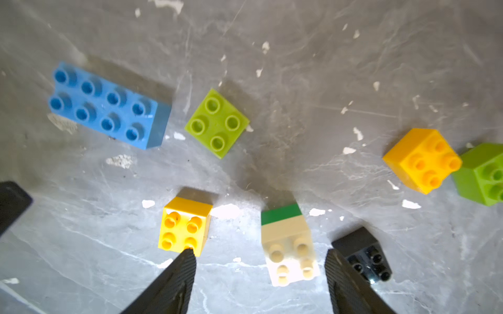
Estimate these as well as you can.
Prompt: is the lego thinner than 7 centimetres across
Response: Yes

